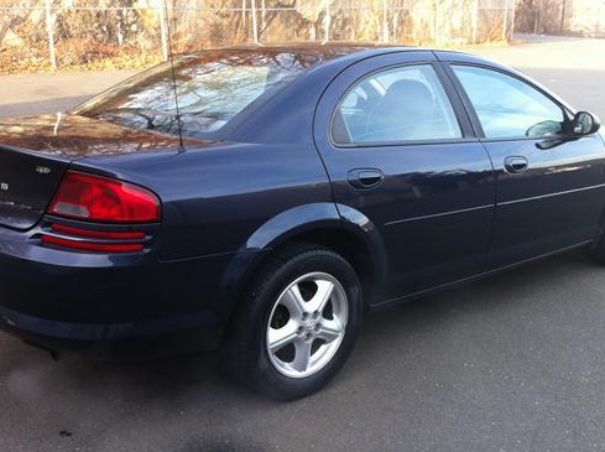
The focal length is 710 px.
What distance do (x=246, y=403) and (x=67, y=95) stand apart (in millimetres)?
10510

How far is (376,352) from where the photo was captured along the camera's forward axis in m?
3.75

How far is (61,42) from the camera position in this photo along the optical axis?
1737 cm

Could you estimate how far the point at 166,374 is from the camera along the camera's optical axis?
3433 mm

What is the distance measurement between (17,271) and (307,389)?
54.5 inches

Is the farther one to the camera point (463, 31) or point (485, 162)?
point (463, 31)

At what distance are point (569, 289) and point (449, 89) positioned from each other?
1.68 m

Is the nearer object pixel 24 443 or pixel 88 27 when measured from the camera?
pixel 24 443

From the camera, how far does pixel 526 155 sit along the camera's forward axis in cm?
405

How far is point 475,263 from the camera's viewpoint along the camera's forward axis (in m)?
3.93

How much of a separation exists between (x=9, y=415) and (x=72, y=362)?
483mm

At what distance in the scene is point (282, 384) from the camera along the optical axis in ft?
10.4

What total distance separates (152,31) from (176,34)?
2.20 ft

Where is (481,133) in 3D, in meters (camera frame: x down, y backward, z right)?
(-0.51, -3.90, 0.99)

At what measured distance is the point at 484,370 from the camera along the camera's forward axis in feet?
11.6

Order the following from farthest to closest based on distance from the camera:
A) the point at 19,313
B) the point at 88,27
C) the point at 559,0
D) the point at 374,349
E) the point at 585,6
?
the point at 559,0, the point at 585,6, the point at 88,27, the point at 374,349, the point at 19,313

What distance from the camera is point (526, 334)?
395cm

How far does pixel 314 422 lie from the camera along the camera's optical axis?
3084 mm

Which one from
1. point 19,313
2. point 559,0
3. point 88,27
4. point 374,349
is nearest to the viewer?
point 19,313

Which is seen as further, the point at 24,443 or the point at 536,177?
the point at 536,177

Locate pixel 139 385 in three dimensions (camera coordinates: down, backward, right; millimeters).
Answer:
(756, -3329, -773)

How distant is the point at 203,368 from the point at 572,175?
2506 millimetres

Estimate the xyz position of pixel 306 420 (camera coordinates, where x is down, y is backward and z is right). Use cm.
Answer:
(86, -310, 2)
